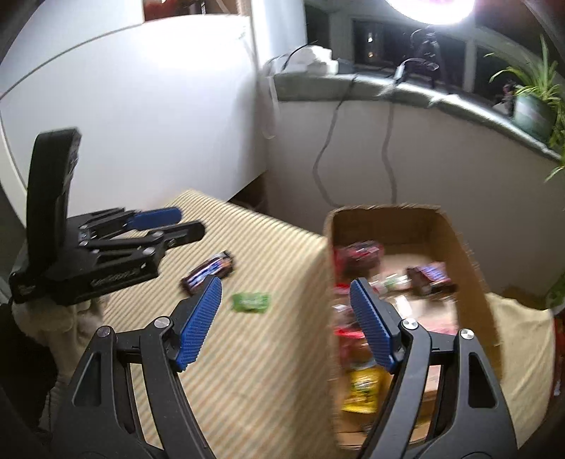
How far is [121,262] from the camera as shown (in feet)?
0.352

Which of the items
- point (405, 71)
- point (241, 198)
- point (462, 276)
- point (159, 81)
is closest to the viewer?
point (462, 276)

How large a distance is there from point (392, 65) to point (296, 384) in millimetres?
1351

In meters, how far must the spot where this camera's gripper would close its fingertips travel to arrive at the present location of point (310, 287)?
0.140

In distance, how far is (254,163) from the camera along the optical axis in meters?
0.666

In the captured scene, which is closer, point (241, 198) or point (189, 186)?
point (189, 186)

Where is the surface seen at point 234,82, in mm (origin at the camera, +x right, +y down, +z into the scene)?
(-130, -367, 472)

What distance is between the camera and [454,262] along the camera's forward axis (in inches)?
8.32

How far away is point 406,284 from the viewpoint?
236 millimetres

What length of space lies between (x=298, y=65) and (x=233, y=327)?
611mm

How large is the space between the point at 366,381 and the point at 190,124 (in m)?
0.546

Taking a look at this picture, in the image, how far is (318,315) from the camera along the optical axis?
0.231 metres

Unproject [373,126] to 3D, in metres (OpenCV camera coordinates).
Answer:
(0.209, -0.225, 0.441)

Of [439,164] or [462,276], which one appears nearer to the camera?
[462,276]

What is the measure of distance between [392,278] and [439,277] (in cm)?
6.5

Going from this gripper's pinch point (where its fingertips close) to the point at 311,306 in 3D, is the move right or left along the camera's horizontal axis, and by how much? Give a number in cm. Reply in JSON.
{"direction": "right", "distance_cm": 3.1}

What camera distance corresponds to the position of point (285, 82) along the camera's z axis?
0.490 m

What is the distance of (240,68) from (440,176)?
1.886 ft

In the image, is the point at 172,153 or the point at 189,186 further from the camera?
the point at 189,186

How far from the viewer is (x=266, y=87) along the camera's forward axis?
0.527 metres

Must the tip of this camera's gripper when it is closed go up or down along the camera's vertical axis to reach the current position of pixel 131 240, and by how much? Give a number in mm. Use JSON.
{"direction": "up", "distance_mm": 24}

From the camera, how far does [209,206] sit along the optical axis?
0.395m

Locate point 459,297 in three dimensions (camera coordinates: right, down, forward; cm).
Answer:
(21.2, 9.0, 18.8)

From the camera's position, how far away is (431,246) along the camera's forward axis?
0.265 meters

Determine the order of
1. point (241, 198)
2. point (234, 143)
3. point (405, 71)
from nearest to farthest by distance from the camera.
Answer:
1. point (405, 71)
2. point (234, 143)
3. point (241, 198)

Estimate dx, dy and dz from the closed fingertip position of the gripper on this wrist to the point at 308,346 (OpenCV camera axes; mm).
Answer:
(25, 95, 75)

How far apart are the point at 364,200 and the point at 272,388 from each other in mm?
525
